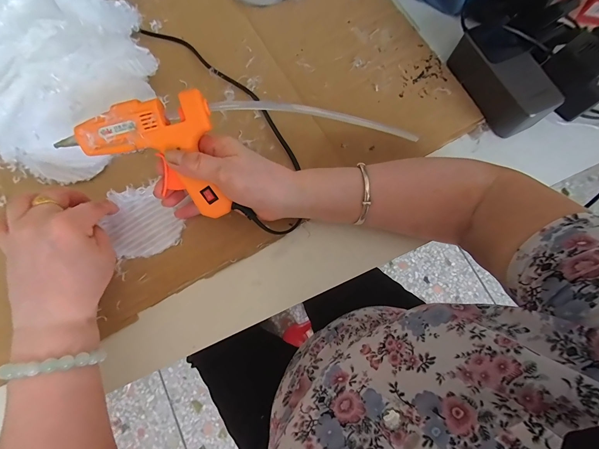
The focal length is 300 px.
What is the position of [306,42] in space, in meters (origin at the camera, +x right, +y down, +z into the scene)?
(0.009, -0.242, 0.394)

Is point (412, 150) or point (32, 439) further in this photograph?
point (412, 150)

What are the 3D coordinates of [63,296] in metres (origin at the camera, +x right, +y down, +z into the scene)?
(-0.182, 0.055, 0.229)

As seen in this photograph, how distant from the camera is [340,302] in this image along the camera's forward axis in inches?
21.92

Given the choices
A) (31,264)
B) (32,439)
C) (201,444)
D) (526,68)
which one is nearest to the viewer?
(32,439)

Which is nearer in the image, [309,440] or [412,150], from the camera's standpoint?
[309,440]

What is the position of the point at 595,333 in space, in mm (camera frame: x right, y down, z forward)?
(172, 63, 172)

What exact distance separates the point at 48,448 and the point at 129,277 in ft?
0.470

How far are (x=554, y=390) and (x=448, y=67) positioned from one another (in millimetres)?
380

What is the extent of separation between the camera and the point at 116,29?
0.350 meters

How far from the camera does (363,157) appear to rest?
35.9 centimetres

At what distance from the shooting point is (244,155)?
0.259 metres

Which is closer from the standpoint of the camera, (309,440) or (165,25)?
(309,440)

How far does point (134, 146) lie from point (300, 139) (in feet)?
0.575

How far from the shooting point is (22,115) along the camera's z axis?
11.30 inches

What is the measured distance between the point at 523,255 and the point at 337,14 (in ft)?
1.268

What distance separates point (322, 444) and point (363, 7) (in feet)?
1.674

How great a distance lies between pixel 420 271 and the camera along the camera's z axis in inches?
43.58

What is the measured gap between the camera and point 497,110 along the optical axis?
35.6 cm

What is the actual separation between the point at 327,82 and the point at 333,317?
398mm

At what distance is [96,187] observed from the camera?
32.5cm

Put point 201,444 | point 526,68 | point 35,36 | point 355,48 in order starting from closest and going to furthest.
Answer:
1. point 35,36
2. point 526,68
3. point 355,48
4. point 201,444

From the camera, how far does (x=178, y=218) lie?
1.051 feet
